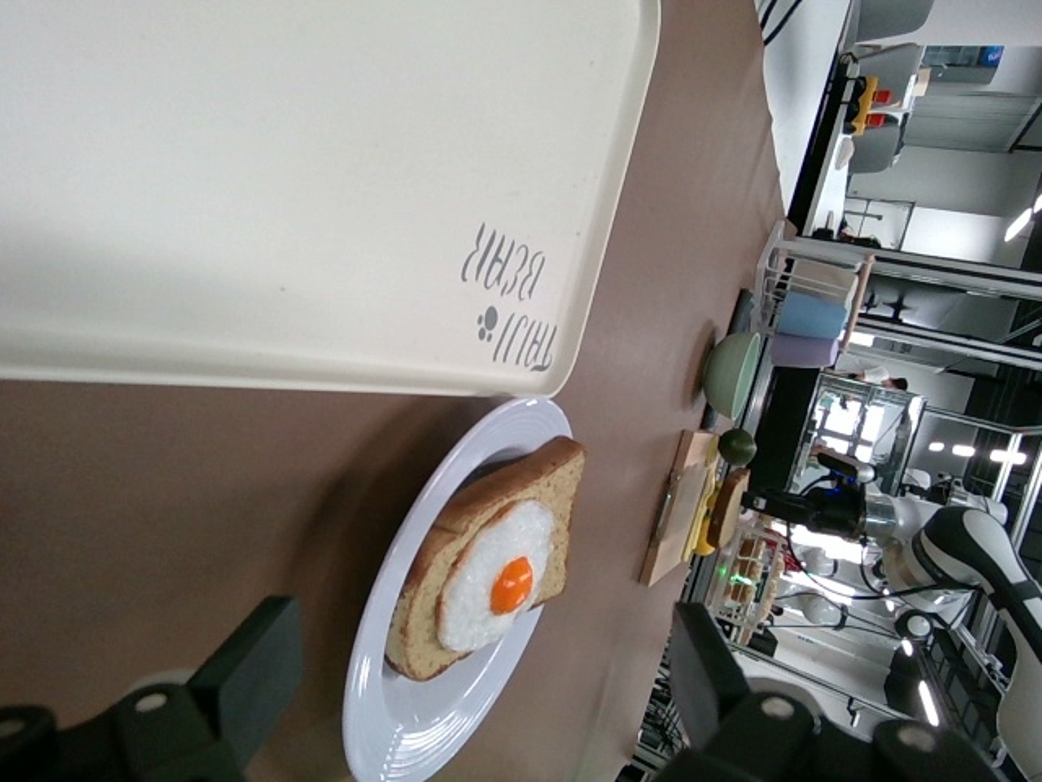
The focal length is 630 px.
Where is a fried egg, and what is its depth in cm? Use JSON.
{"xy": [494, 585], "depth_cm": 33.6}
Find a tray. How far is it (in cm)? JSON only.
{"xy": [360, 196], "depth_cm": 23.1}
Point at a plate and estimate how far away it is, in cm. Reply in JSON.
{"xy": [407, 725], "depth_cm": 32.7}
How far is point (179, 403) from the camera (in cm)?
19.0
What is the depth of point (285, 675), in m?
0.14
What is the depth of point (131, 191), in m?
0.16
